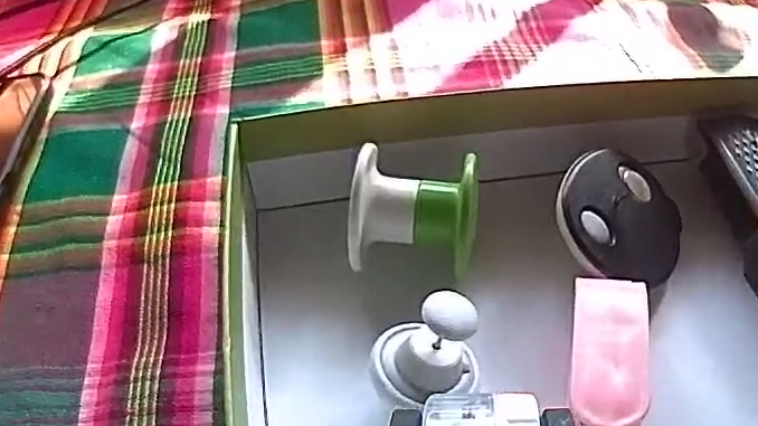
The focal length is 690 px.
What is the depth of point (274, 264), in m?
0.190
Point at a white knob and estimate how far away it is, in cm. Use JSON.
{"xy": [425, 351], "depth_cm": 15.1}
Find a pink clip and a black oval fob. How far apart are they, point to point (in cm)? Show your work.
Pink clip: at (606, 362), depth ≈ 14.8 cm
Black oval fob: at (615, 211), depth ≈ 18.2 cm
Offset in the image plane ≈ 3.6 cm
Depth offset = 18.2 - 14.8 = 3.4 cm
Distance = sqrt(offset in the image plane^2 + depth offset^2) = sqrt(3.6^2 + 3.4^2) = 5.0 cm
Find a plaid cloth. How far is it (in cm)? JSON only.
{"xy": [67, 390], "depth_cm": 16.1}
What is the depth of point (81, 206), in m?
0.203
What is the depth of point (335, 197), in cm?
20.7
